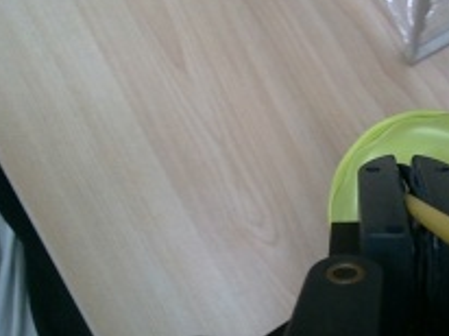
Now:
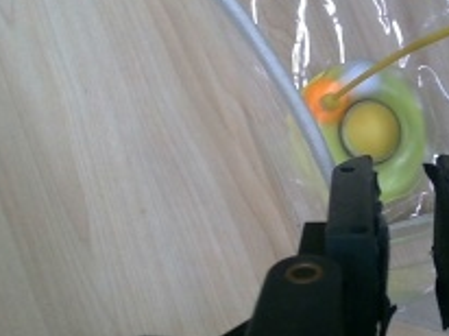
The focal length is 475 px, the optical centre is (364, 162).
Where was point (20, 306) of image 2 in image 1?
[129, 141]
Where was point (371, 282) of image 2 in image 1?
on the gripper
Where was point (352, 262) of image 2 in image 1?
on the gripper
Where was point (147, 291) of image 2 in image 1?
[251, 108]
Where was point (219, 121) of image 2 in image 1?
out of view
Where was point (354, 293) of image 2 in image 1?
on the gripper
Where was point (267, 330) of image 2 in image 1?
on the gripper
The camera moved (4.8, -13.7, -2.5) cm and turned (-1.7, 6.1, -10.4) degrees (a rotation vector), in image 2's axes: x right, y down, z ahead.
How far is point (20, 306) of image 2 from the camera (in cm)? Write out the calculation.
In image 1: (129, 141)
Lens distortion: small
Without the rotation = (129, 141) rotated by (1.7, -6.1, 10.4) degrees = (71, 76)
Parallax in y = 76 - 306 = -230 px
Pixels from centre = 76 - 162 = -86 px
Depth = (focal length * move down - pixels from centre * move ahead) / parallax = (475 * (-13.7) - (-86) * (-2.5)) / (-230) = (-6507.5 - 215) / (-230) = -6722.5 / (-230) = 29.2 cm
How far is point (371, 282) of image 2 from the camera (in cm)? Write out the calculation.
In image 1: it moves with the camera, so can't triangulate
Depth by eye: about 8.0 cm
